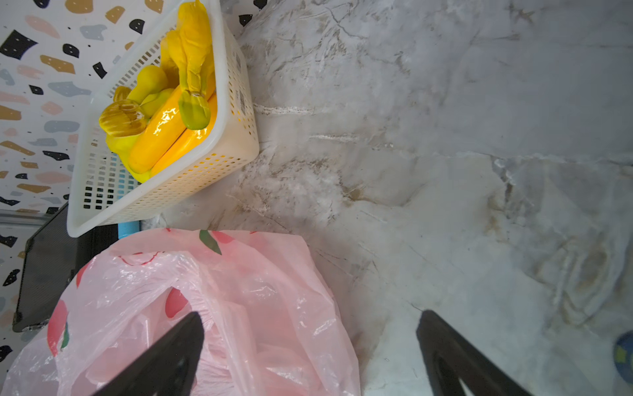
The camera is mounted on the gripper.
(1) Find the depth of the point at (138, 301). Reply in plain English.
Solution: About 21.2 cm.
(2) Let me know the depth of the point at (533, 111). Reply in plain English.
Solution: About 19.2 cm from the camera.
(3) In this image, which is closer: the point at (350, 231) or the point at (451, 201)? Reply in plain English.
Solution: The point at (451, 201) is in front.
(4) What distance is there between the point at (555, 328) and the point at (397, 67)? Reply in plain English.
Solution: Estimated: 26.1 cm.
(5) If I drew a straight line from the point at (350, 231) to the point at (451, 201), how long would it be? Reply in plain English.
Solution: Approximately 10.0 cm.
